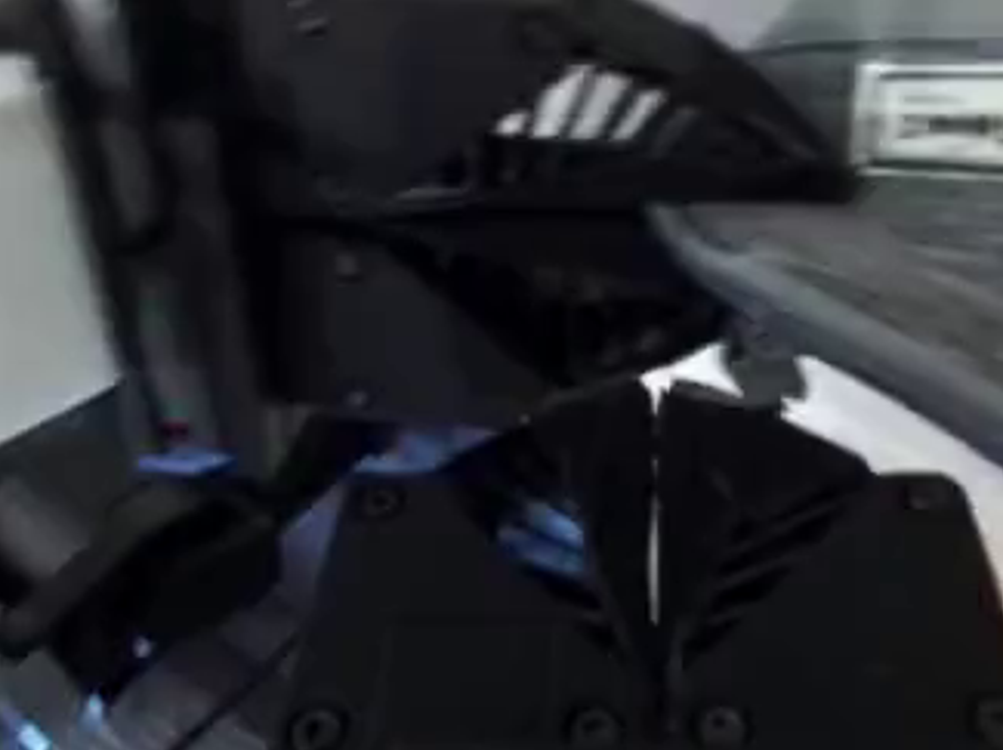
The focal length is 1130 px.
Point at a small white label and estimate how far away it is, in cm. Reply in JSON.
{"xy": [952, 118], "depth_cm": 19.4}
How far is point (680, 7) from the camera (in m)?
0.27
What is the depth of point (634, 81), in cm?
18.0
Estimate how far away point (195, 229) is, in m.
0.18
